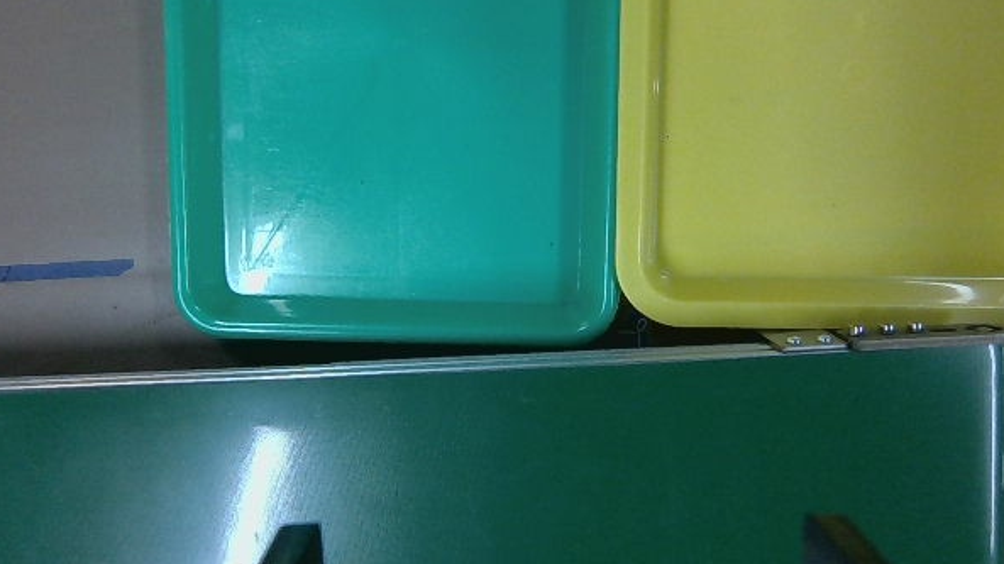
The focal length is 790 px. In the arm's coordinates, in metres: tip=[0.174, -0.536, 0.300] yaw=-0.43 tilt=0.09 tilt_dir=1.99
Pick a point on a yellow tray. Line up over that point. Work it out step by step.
Yellow tray: at (828, 90)
Spot straight below the gripper: (555, 328)
Error right in the picture ≈ 0.153 m
Error up in the picture ≈ 0.129 m
Picture right, in the arm's axes = (cos(yaw), sin(yaw)) = (cos(-0.43), sin(-0.43)) = (0.909, -0.417)
Picture up, in the arm's axes = (-sin(yaw), cos(yaw)) = (0.417, 0.909)
Move = error right * picture right + error up * picture up = 0.153 * (0.909, -0.417) + 0.129 * (0.417, 0.909) = (0.193, 0.053) m
New position = tip + move = (0.174, -0.536) + (0.193, 0.053) = (0.367, -0.483) m
Length of the move = sqrt(0.193^2 + 0.053^2) = 0.200 m
Lined up before the move (within 0.02 m)? 0.200 >= 0.02, so no
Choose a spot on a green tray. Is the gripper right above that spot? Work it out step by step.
Green tray: at (391, 16)
Spot straight below the gripper: (555, 328)
Error right in the picture ≈ -0.089 m
Error up in the picture ≈ 0.178 m
Picture right, in the arm's axes = (cos(yaw), sin(yaw)) = (cos(-0.43), sin(-0.43)) = (0.909, -0.417)
Picture up, in the arm's axes = (-sin(yaw), cos(yaw)) = (0.417, 0.909)
Move = error right * picture right + error up * picture up = -0.089 * (0.909, -0.417) + 0.178 * (0.417, 0.909) = (-0.007, 0.199) m
New position = tip + move = (0.174, -0.536) + (-0.007, 0.199) = (0.167, -0.337) m
Length of the move = sqrt((-0.007)^2 + 0.199^2) = 0.199 m
Lined up (within 0.02 m)? 0.199 >= 0.02, so no
